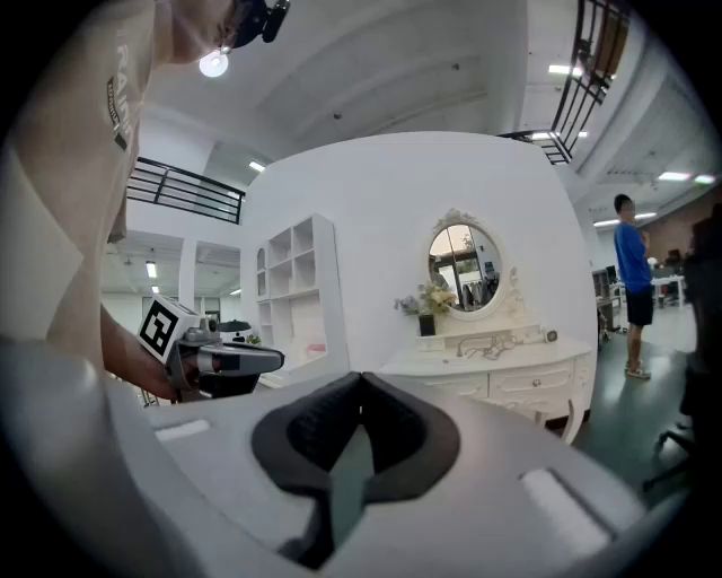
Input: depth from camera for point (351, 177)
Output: Along the camera's viewing axis, point (351, 177) is 1538 millimetres out.
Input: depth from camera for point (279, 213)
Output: Along the camera's viewing axis, point (279, 213) is 2106 millimetres out.
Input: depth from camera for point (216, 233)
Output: Along the camera's viewing axis, point (216, 233) is 2387 millimetres out.
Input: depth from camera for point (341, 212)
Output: Along the camera's viewing axis, point (341, 212) is 1573 millimetres out.
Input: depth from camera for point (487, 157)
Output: Along the camera's viewing axis, point (487, 157) is 932 millimetres out.
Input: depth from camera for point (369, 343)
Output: Along the camera's viewing axis, point (369, 343) is 1364 millimetres out.
